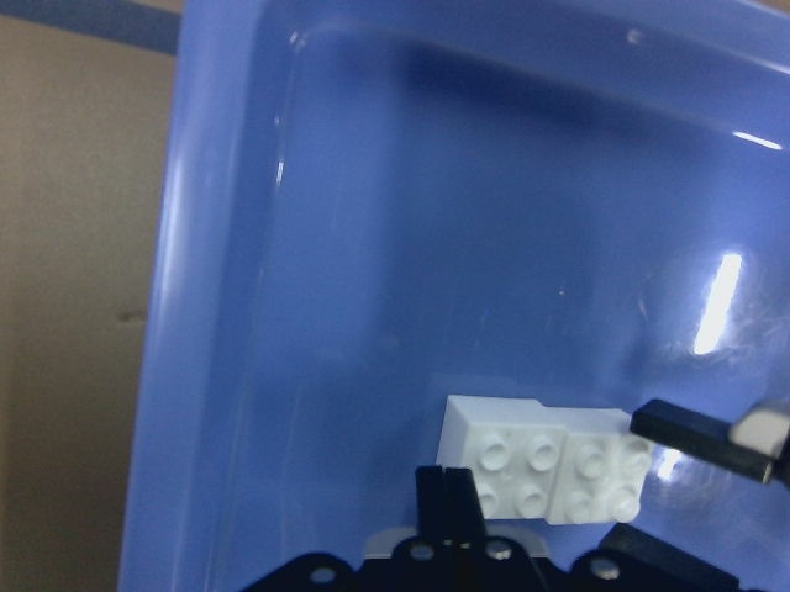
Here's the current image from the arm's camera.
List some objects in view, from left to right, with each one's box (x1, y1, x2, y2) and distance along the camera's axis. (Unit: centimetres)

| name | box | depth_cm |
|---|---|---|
| blue plastic tray | [121, 0, 790, 591] | 15.8 |
| white toy brick | [437, 396, 652, 524] | 16.8 |

